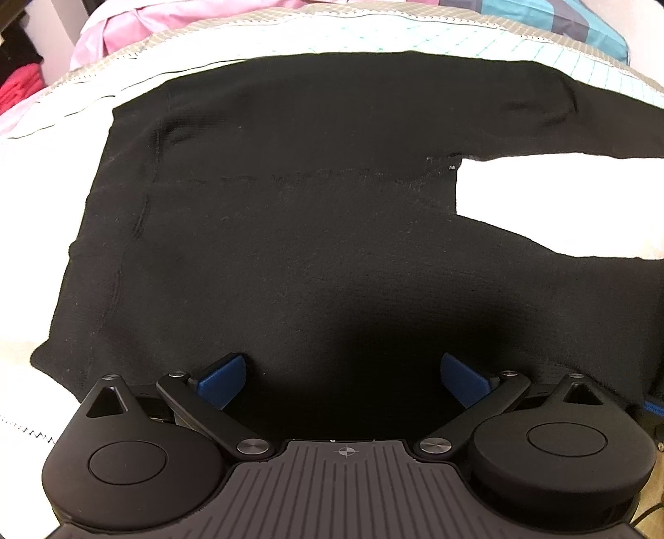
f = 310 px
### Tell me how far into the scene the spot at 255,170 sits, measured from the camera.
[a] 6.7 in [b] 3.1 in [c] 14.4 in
a

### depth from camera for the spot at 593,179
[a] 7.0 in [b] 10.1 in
a

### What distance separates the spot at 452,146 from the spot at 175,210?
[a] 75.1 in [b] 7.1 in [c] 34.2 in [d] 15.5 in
b

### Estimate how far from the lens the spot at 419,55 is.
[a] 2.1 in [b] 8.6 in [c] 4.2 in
b

